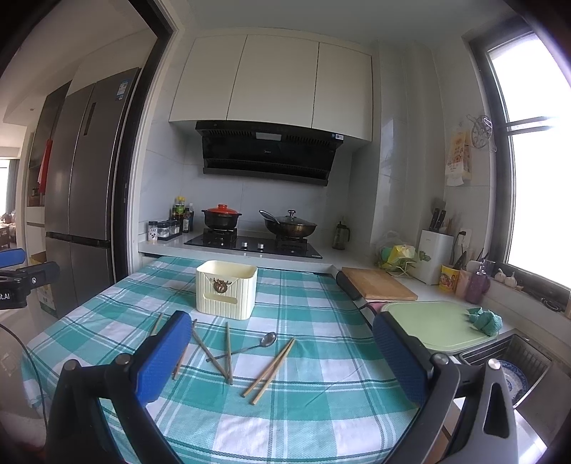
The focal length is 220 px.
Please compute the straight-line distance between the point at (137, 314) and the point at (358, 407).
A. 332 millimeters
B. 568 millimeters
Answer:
B
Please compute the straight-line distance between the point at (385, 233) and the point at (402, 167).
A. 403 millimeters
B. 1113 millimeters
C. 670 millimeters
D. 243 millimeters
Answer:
A
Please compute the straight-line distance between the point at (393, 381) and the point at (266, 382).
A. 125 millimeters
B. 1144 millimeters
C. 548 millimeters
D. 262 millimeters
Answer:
D
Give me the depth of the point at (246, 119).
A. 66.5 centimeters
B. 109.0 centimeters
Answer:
B
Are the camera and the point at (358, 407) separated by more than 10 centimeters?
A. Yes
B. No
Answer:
A
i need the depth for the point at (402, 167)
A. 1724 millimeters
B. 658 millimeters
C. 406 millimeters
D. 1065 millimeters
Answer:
D
